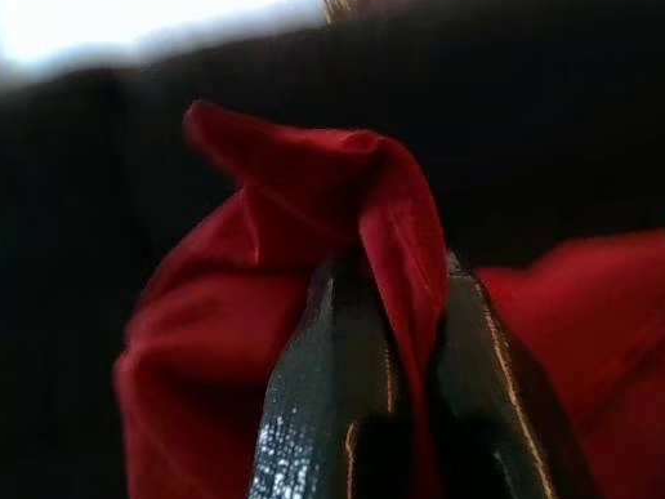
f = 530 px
What is the depth value of pixel (200,409)? Round it. Tell me briefly.
It's about 0.10 m away.
In this photo, does pixel (312,352) lie less than 0.1 m from the point the shot was taken from? True or false?
True.
Which is the more faraway one, pixel (311,196) or pixel (532,368)? Tell me briefly.
Pixel (311,196) is farther.
